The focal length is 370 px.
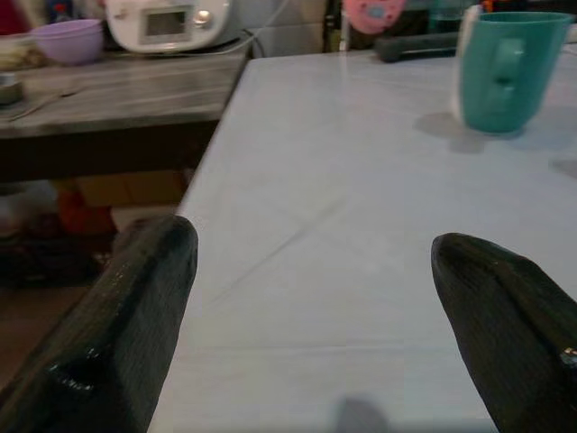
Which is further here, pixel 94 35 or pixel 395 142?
pixel 94 35

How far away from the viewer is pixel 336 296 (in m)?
0.186

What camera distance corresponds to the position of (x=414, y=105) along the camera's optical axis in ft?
1.404

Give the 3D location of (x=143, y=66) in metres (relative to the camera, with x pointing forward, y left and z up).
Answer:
(0.754, 0.307, 0.309)

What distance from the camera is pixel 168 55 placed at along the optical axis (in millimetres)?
811

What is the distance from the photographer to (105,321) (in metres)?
0.059

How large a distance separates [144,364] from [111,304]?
0.014m

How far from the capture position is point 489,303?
7.4 cm

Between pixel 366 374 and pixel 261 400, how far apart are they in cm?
4.3

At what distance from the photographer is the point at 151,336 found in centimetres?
6.9

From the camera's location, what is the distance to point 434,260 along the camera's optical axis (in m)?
0.102

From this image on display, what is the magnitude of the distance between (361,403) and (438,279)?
0.069 meters

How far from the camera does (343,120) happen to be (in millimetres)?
404

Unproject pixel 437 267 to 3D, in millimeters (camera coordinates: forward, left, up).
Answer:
(98, -39, -14)

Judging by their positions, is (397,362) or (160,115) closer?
(397,362)

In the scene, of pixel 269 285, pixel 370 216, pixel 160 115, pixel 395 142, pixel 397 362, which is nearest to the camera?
pixel 397 362

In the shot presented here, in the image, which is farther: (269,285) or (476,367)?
(269,285)

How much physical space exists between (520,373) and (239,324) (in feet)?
0.426

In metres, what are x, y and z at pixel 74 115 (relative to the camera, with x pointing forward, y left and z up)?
(0.501, 0.300, 0.137)

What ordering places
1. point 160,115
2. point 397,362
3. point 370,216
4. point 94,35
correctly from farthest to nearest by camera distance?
point 94,35, point 160,115, point 370,216, point 397,362

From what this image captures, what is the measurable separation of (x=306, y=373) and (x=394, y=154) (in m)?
0.225

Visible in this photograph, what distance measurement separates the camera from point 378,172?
29.4 cm

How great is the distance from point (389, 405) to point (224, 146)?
29.1cm
